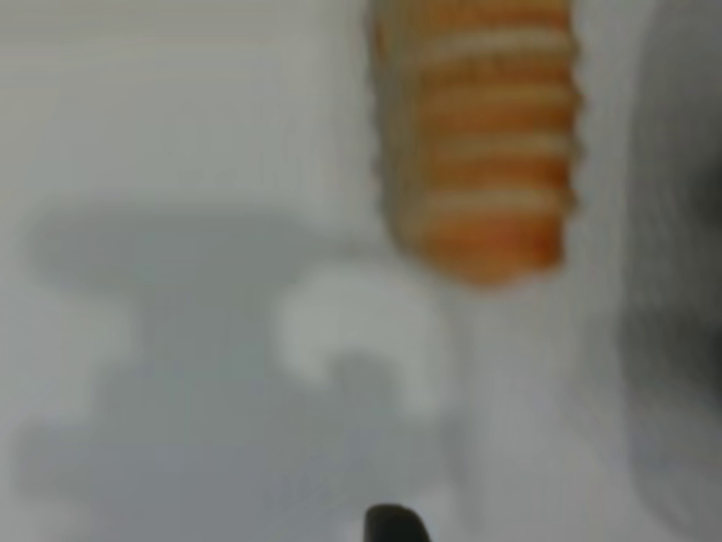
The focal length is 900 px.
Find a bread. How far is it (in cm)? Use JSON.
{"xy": [477, 95], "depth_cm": 28.1}
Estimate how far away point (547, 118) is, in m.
0.28
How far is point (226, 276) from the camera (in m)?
0.32
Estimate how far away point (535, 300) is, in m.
0.33
